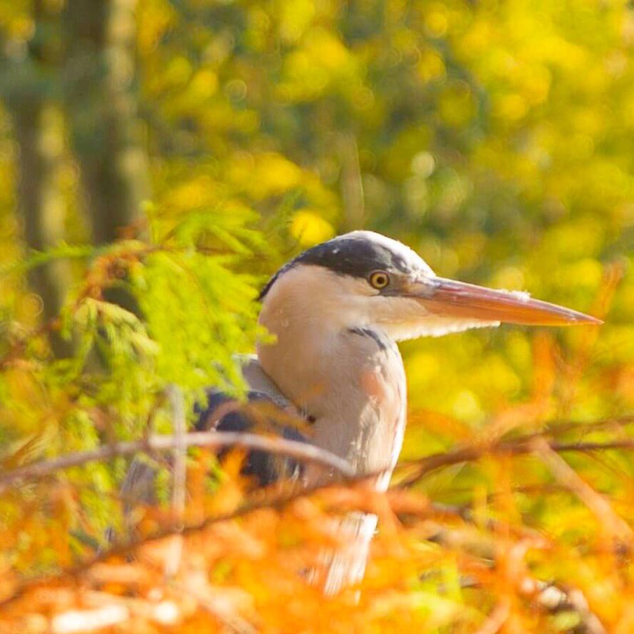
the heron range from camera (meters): 1.27
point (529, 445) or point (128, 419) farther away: point (128, 419)
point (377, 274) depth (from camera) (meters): 1.31
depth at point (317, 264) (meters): 1.31
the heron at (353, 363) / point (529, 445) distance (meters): 0.57
